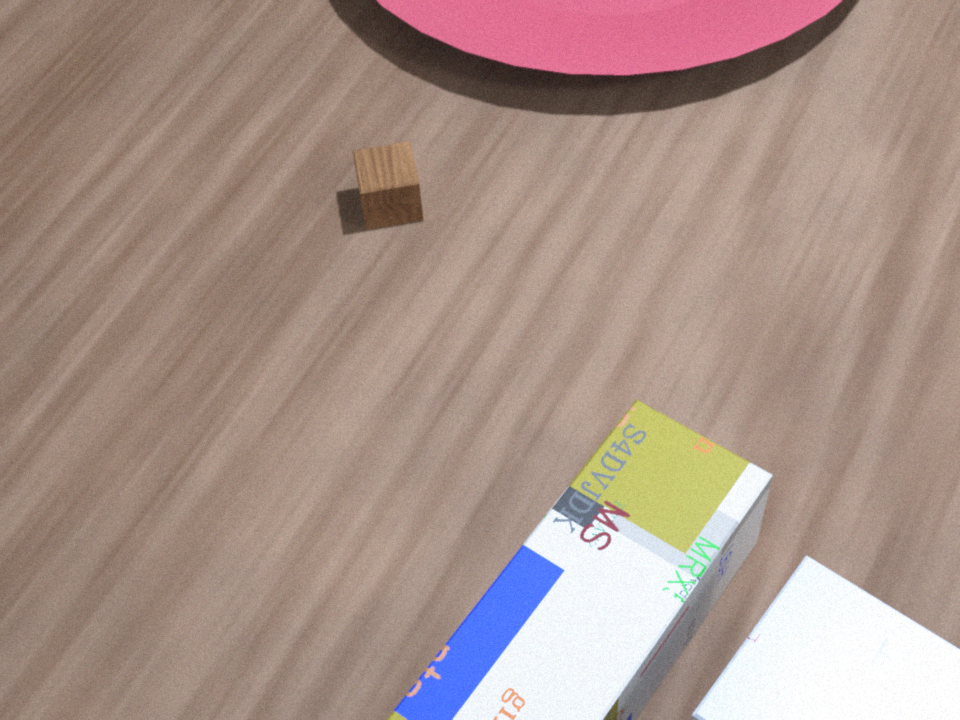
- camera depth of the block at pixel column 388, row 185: 48.1 centimetres
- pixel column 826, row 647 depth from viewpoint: 34.5 centimetres
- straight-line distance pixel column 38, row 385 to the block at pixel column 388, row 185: 13.2 centimetres
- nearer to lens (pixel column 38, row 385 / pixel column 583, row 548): Pixel column 583, row 548
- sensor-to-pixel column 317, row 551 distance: 42.6 centimetres
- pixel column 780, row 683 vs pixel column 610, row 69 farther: Pixel column 610, row 69
